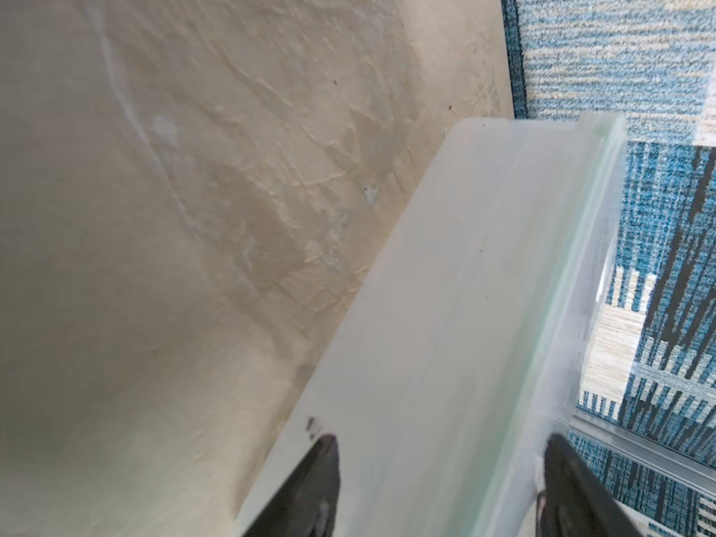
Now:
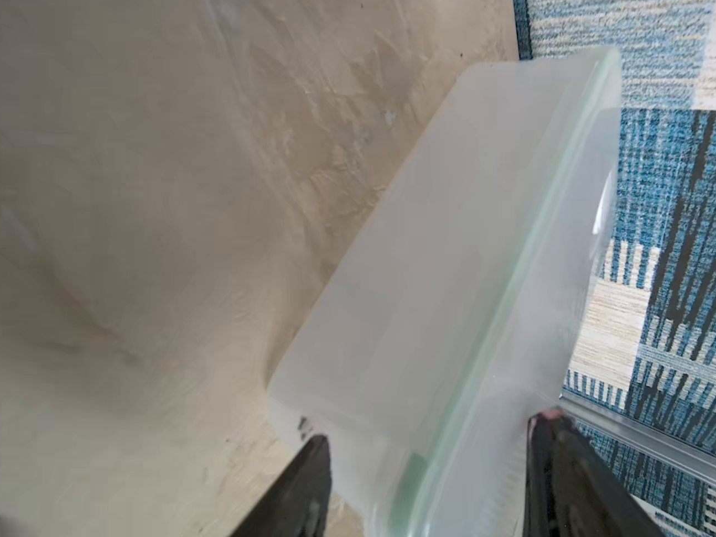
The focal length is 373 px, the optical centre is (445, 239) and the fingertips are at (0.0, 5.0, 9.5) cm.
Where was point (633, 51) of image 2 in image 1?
[632, 85]
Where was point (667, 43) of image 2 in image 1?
[668, 79]
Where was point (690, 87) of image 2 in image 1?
[692, 123]
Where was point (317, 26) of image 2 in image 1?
[281, 117]
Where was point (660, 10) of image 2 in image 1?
[662, 46]
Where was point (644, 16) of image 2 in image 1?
[644, 51]
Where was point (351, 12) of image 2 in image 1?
[321, 92]
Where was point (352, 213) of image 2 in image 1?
[330, 305]
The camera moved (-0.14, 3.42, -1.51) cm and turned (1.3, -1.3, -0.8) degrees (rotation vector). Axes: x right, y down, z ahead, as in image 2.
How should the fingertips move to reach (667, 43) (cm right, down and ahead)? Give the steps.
Match in image 1: (668, 79)
Lens distortion: small
Corrected for the turn = (668, 79) rotated by (-1.3, 1.3, 0.8) degrees = (680, 90)
Disparity in y = 90 - 43 = 47 px
Pixels from centre = 90 - 239 = -149 px
Depth = (focal length × move down - pixels from centre × move ahead) / disparity = (373 × 3.42 - (-149) × (-1.51)) / 47 = (1275.66 - 224.99) / 47 = 1050.67 / 47 = 22.4 cm
Right of the camera ≈ 13.5 cm
Down from the camera ≈ -11.1 cm
Offset = (right, down, depth) - fingertips = (13.5, -11.1, 22.4) - (0.0, 5.0, 9.5) = (13.5, -16.1, 12.9) cm
Would closing now pinch that exact spot? no
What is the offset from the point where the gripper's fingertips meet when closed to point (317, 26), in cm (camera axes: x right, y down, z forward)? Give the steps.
Match in image 1: (281, 117)
Lens distortion: small
Corrected for the turn = (281, 117) rotated by (-1.3, 1.3, 0.8) degrees = (294, 125)
Disparity in y = 125 - 26 = 99 px
Pixels from centre = 125 - 239 = -114 px
Depth = (focal length × move down - pixels from centre × move ahead) / disparity = (373 × 3.42 - (-114) × (-1.51)) / 99 = (1275.66 - 172.14) / 99 = 1103.52 / 99 = 11.1 cm
Right of the camera ≈ -3.8 cm
Down from the camera ≈ -5.9 cm
Offset = (right, down, depth) - fingertips = (-3.8, -5.9, 11.1) - (0.0, 5.0, 9.5) = (-3.8, -10.9, 1.6) cm
Would closing now pinch that exact spot? no
